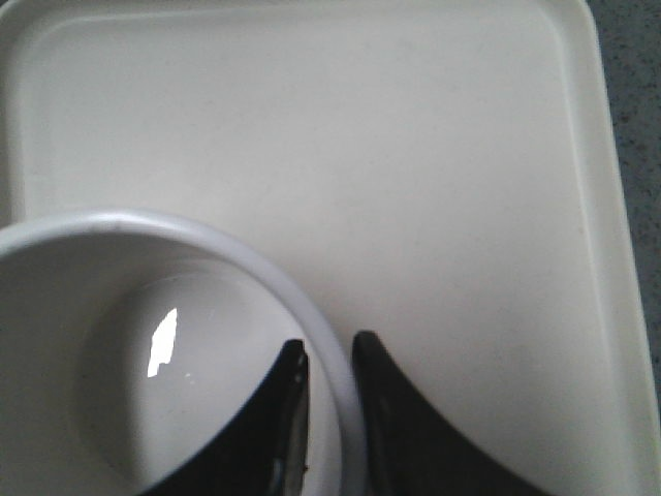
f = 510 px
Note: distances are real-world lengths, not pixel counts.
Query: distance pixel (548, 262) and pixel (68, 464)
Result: 173 millimeters
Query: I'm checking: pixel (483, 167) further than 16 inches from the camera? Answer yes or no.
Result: no
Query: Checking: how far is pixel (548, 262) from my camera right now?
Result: 191 millimeters
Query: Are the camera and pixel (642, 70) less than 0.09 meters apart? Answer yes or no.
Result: no
